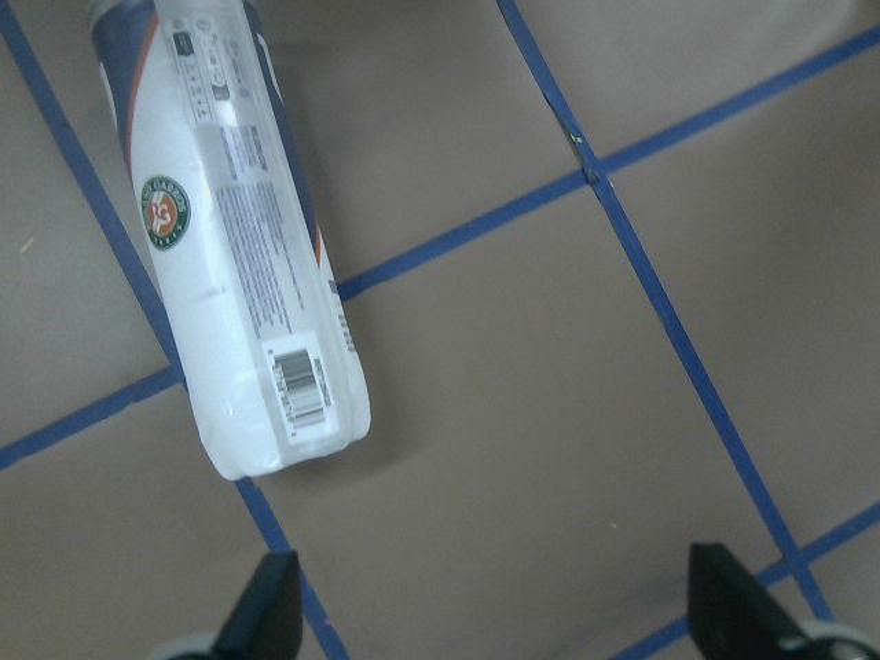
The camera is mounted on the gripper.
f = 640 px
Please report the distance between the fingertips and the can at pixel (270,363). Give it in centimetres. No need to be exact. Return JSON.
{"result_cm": 13}
